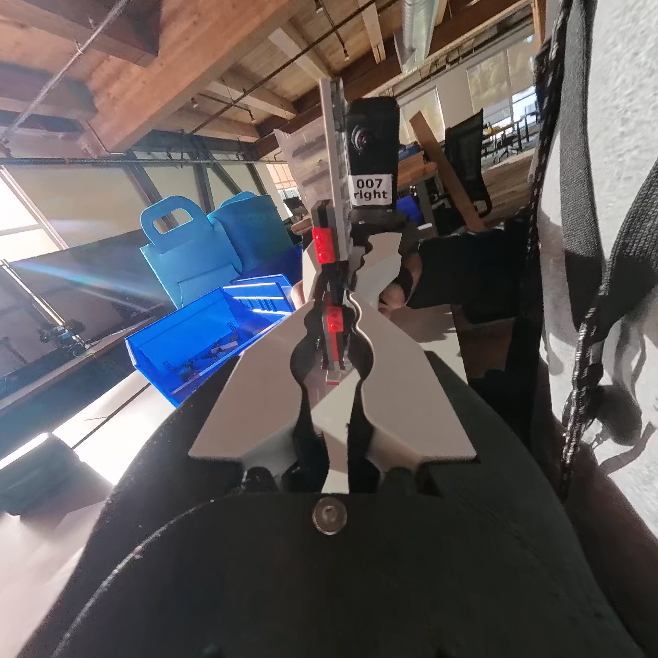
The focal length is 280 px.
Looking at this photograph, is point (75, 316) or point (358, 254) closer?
point (358, 254)

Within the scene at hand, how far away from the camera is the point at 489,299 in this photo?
0.326 meters

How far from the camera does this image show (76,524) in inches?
10.97

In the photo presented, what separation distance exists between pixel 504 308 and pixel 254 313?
414mm

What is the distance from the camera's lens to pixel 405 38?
4.152 m

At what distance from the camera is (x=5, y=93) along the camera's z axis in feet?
9.319

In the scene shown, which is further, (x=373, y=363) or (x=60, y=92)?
(x=60, y=92)

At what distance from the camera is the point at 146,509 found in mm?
55

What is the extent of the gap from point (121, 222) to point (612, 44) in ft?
17.961

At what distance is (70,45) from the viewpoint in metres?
2.975

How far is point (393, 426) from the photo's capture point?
0.232 feet

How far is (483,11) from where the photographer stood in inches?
183.78

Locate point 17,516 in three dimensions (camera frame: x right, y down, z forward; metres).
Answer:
(-0.378, 0.228, 0.335)

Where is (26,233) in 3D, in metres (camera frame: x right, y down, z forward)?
(-3.606, -1.137, 3.288)

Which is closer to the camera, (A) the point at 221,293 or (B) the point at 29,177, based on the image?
(A) the point at 221,293

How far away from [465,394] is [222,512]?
0.221 feet

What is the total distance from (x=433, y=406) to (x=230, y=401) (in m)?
0.057

